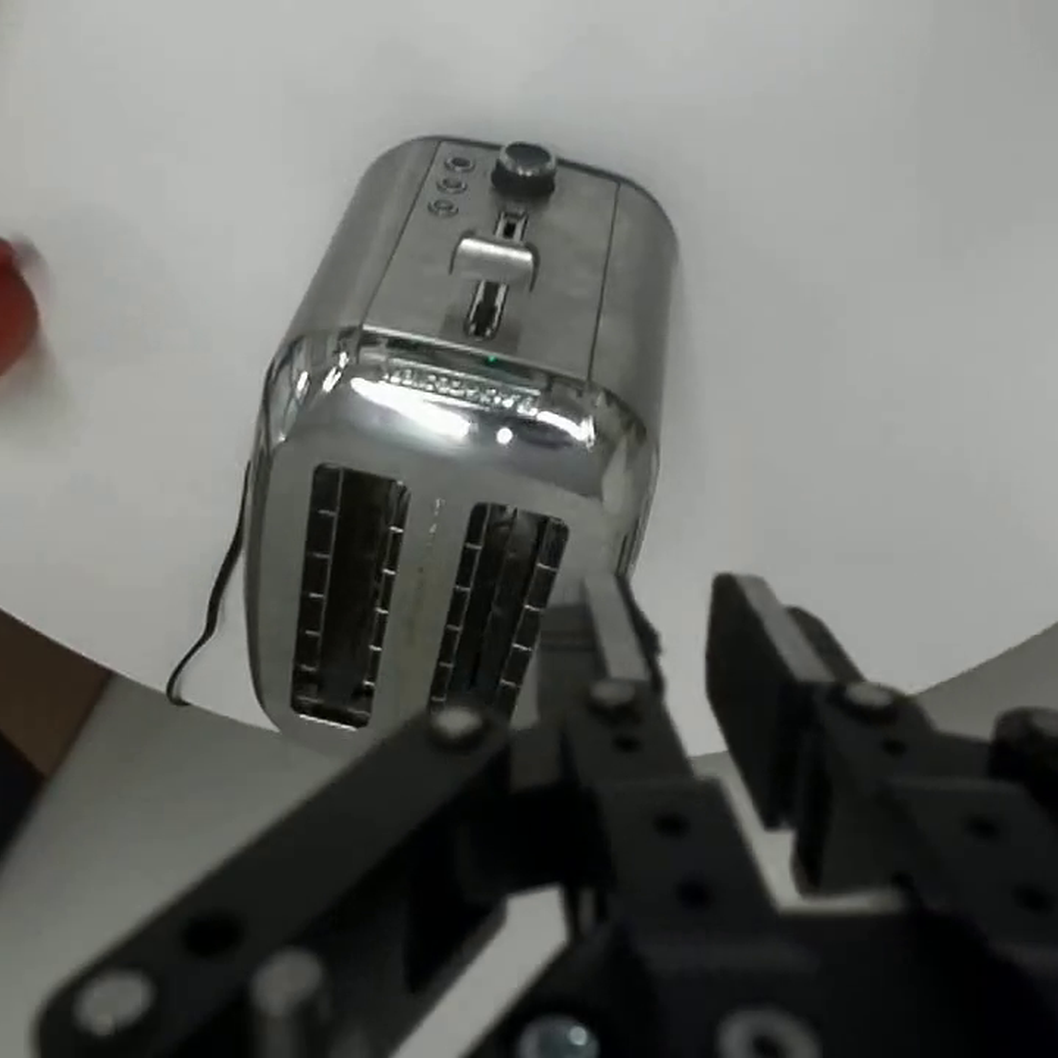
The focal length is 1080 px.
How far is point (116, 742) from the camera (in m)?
1.23
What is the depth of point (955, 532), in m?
0.57
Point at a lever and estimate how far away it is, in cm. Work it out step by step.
Location: (492, 262)
Endpoints: (452, 253), (533, 267)
Size in pixels = √((533 − 452)² + (267 − 253)²) = 82 px
Real size ≈ 3.0 cm
Distance = focal length × real size ÷ size in pixels = 1080 × 3.0 ÷ 82 = 39.5 cm
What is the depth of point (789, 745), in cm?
14.2
